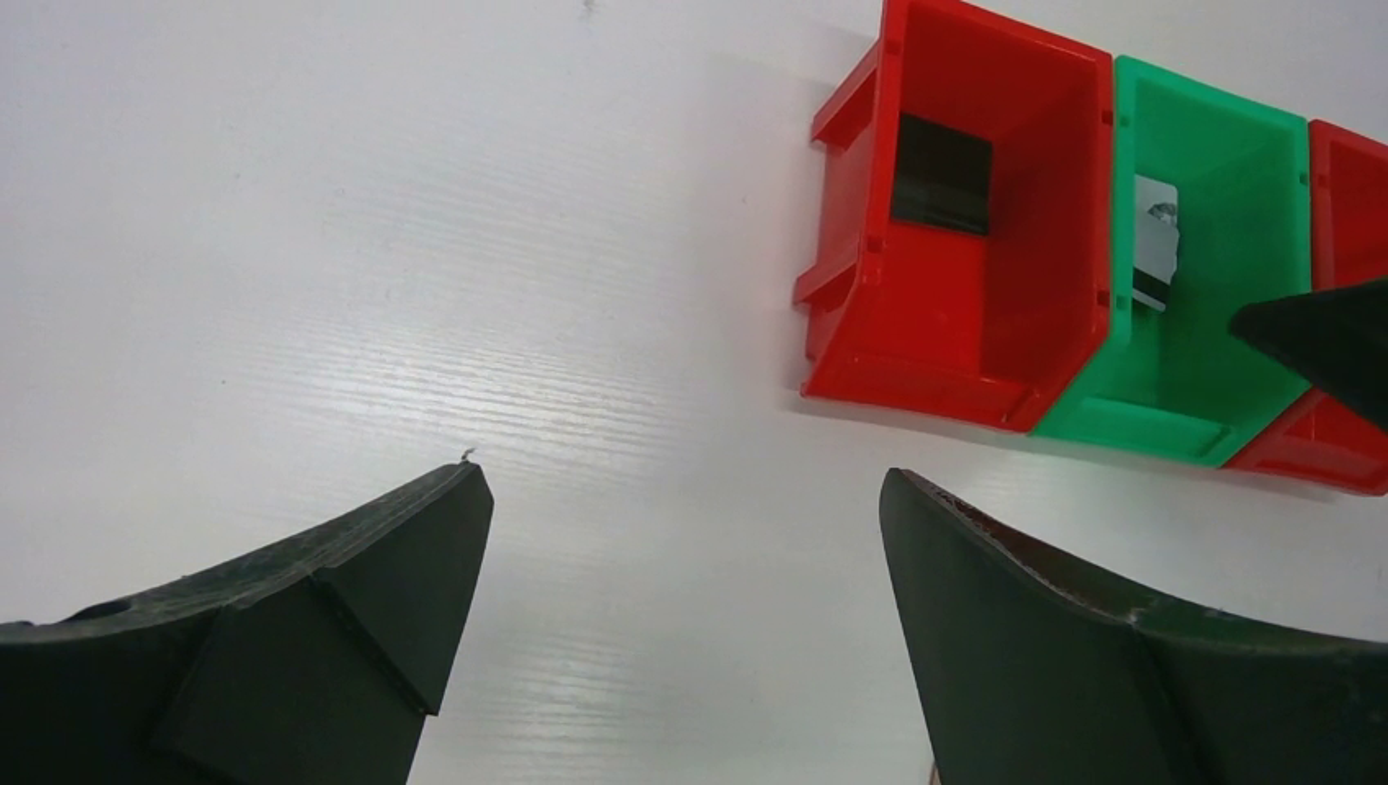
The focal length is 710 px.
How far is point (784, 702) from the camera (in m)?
0.33
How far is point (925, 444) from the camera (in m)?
0.36
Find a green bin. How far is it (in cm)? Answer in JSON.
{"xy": [1120, 408], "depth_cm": 34.4}
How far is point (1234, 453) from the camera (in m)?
0.37
